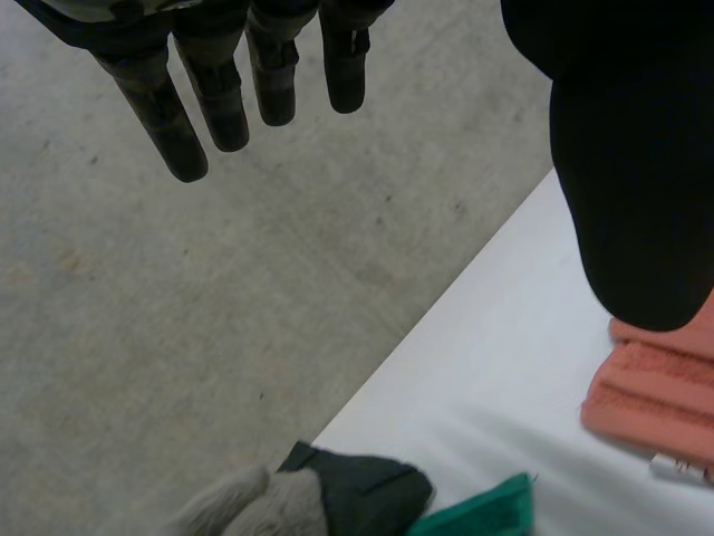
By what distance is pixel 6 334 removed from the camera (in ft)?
1.81

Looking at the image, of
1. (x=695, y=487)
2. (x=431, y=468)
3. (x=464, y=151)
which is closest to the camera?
(x=695, y=487)

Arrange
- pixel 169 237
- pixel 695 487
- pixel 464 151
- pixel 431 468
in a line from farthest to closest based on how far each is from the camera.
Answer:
pixel 464 151, pixel 169 237, pixel 431 468, pixel 695 487

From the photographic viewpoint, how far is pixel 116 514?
56.8 cm

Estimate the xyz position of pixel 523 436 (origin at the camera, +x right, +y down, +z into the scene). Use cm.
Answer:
(11.5, 11.4, 30.2)

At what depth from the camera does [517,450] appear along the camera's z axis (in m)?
0.30

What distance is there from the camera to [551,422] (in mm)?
292

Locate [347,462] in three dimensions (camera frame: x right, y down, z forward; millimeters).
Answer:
(-9, 158, 361)

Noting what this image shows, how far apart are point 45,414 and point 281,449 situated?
0.31m

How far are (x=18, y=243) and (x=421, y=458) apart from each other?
0.56 metres

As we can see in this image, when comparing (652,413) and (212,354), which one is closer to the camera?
(652,413)

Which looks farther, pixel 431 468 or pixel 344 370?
pixel 344 370

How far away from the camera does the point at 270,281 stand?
636 mm

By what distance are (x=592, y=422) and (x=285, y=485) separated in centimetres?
20.2

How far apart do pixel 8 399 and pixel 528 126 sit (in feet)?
2.86

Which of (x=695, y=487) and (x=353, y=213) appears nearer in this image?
(x=695, y=487)

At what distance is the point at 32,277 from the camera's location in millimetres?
561

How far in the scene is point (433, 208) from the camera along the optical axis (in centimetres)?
70.6

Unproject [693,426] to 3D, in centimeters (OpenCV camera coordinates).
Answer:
(16.8, 7.7, 21.8)

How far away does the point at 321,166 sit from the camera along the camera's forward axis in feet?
2.18

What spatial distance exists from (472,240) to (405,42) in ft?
1.12

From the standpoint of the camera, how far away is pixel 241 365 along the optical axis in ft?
2.03

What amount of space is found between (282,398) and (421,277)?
277mm
